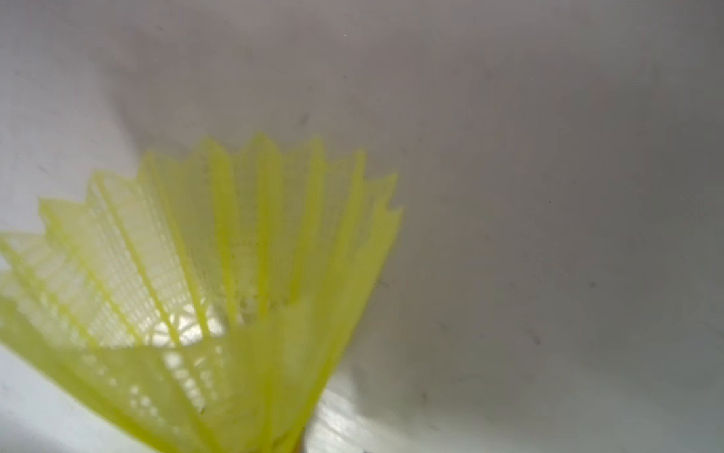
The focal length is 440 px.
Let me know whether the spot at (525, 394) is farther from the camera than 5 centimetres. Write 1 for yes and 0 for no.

1

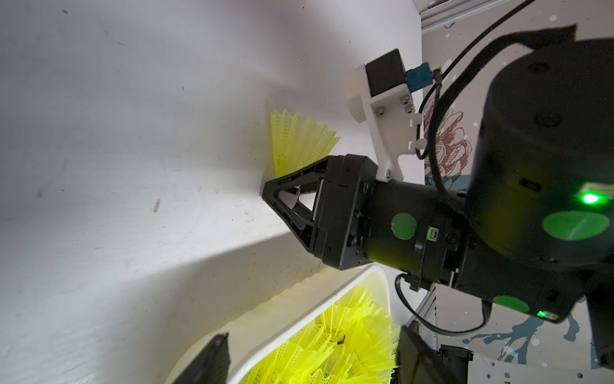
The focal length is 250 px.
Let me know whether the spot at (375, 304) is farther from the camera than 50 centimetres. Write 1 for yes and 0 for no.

0

